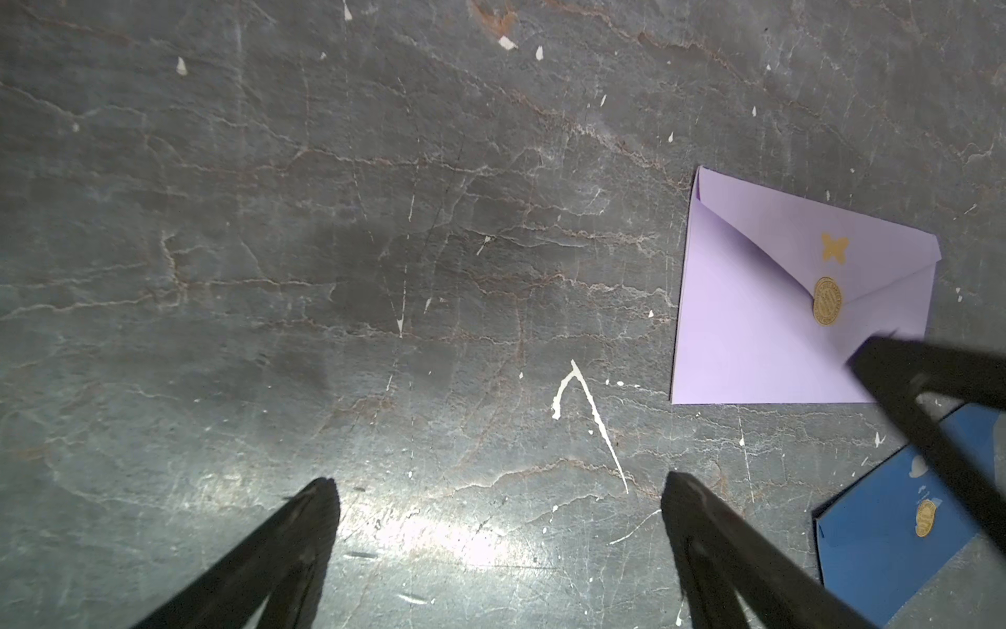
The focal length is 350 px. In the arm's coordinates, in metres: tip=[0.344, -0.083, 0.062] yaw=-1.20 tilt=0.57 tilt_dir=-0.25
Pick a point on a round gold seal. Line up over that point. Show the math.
Round gold seal: at (826, 291)
Where the gripper would land: (460, 433)
Gap right in the picture ≈ 0.223 m
Gap up in the picture ≈ 0.052 m
Picture right, in the arm's axes = (cos(yaw), sin(yaw)) = (cos(-1.20), sin(-1.20)) = (0.362, -0.932)
Picture up, in the arm's axes = (-sin(yaw), cos(yaw)) = (0.932, 0.362)
Move = gap right × picture right + gap up × picture up = 0.223 × (0.362, -0.932) + 0.052 × (0.932, 0.362) = (0.129, -0.189) m
Target = tip + move = (0.344, -0.083) + (0.129, -0.189) = (0.473, -0.272) m
Length of the move = √(0.129² + (-0.189)²) = 0.229 m
Lined up already (within 0.02 m)? 0.229 ≥ 0.02, so no
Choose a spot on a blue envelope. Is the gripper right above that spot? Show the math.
Blue envelope: at (878, 562)
Where the gripper would land: (460, 433)
Gap right in the picture ≈ 0.289 m
Gap up in the picture ≈ -0.122 m
Picture right, in the arm's axes = (cos(yaw), sin(yaw)) = (cos(-1.20), sin(-1.20)) = (0.362, -0.932)
Picture up, in the arm's axes = (-sin(yaw), cos(yaw)) = (0.932, 0.362)
Move = gap right × picture right + gap up × picture up = 0.289 × (0.362, -0.932) + (-0.122) × (0.932, 0.362) = (-0.009, -0.314) m
Target = tip + move = (0.344, -0.083) + (-0.009, -0.314) = (0.335, -0.397) m
Length of the move = √((-0.009)² + (-0.314)²) = 0.314 m
Lined up (within 0.02 m)? 0.314 ≥ 0.02, so no
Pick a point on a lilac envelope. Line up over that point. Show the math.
Lilac envelope: at (756, 352)
Where the gripper would land: (460, 433)
Gap right in the picture ≈ 0.165 m
Gap up in the picture ≈ 0.021 m
Picture right, in the arm's axes = (cos(yaw), sin(yaw)) = (cos(-1.20), sin(-1.20)) = (0.362, -0.932)
Picture up, in the arm's axes = (-sin(yaw), cos(yaw)) = (0.932, 0.362)
Move = gap right × picture right + gap up × picture up = 0.165 × (0.362, -0.932) + 0.021 × (0.932, 0.362) = (0.079, -0.146) m
Target = tip + move = (0.344, -0.083) + (0.079, -0.146) = (0.423, -0.229) m
Length of the move = √(0.079² + (-0.146)²) = 0.166 m
Lined up already (within 0.02 m)? 0.166 ≥ 0.02, so no
